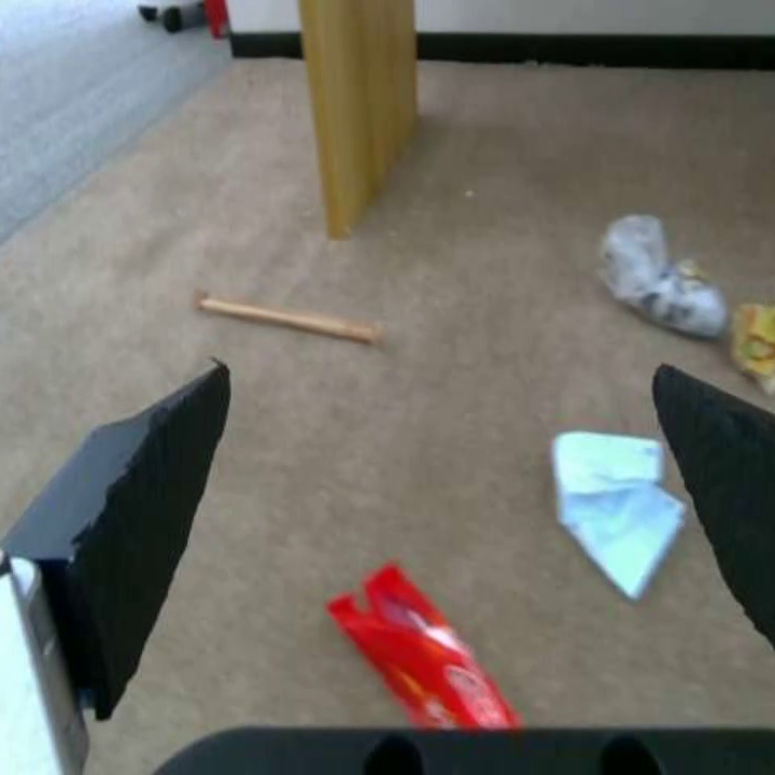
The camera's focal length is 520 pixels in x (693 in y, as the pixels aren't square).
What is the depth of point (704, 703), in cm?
35.7
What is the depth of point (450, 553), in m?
0.445
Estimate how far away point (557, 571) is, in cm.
42.7
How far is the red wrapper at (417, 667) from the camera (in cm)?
35.7
